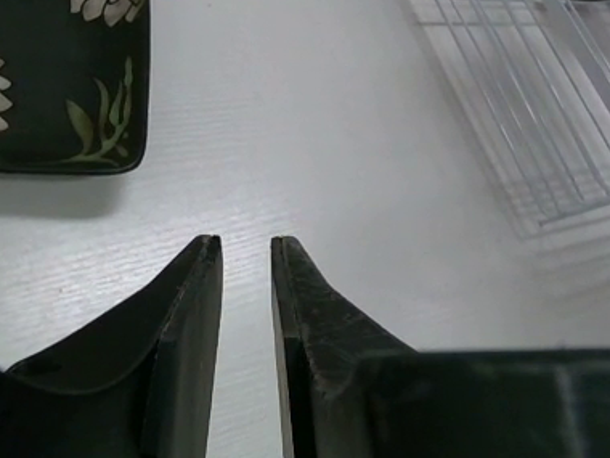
Given pixel 142,172 and the rack at 520,105, return the one farther from the camera.
the rack at 520,105
Given pixel 591,291 and pixel 349,209, return the one farther from the camera.
pixel 591,291
Given pixel 291,312 and pixel 100,433, return the one farther from the camera.
pixel 291,312
